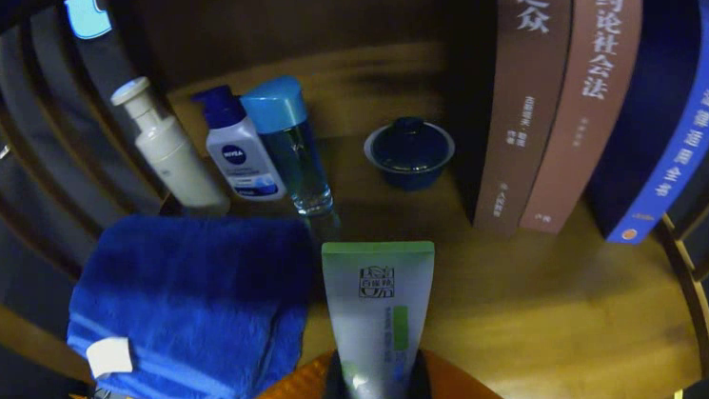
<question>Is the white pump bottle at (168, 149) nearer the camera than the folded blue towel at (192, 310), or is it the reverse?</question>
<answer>folded blue towel</answer>
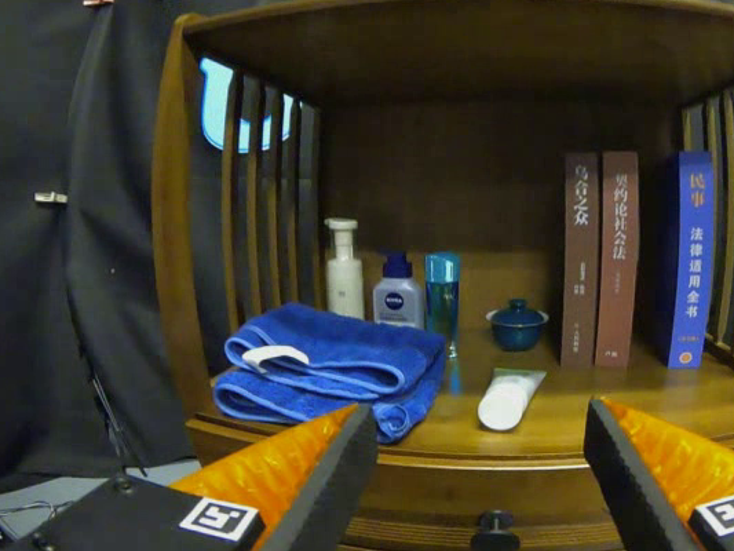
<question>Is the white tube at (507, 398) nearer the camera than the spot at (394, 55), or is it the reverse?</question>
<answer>white tube at (507, 398)</answer>
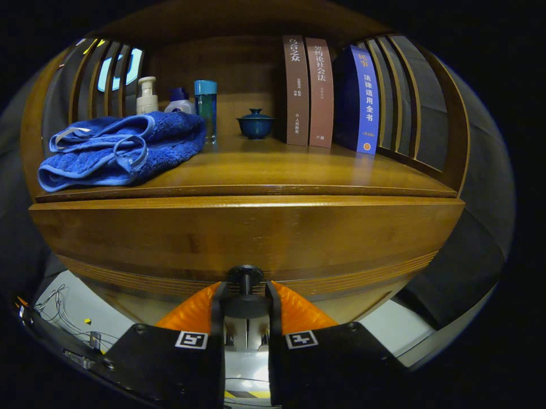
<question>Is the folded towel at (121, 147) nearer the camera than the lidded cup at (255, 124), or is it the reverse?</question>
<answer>folded towel</answer>
